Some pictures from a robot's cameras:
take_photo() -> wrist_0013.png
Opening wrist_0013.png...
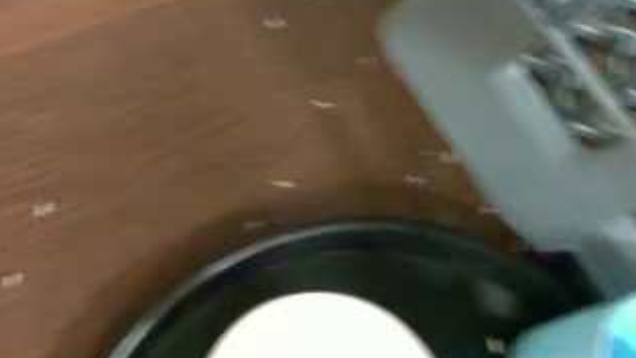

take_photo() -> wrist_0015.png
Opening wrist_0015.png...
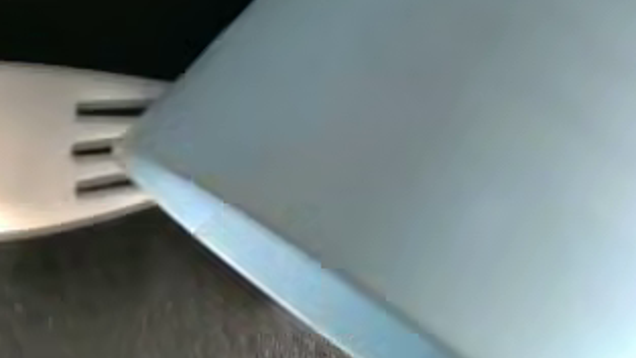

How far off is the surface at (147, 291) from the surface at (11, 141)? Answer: ~4.0 cm
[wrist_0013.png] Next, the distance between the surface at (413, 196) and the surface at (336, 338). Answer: Somewhere around 12.0 cm.
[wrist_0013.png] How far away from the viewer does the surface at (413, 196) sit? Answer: About 41.1 cm from the camera.
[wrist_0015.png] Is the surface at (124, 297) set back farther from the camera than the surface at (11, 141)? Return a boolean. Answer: true
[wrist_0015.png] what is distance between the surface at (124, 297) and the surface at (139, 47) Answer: 4.5 cm
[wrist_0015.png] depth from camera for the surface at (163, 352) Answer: It's 12.3 cm away.
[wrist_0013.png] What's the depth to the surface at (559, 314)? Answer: I'd say 40.4 cm.
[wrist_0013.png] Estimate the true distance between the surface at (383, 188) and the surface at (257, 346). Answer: They're about 13.2 cm apart.
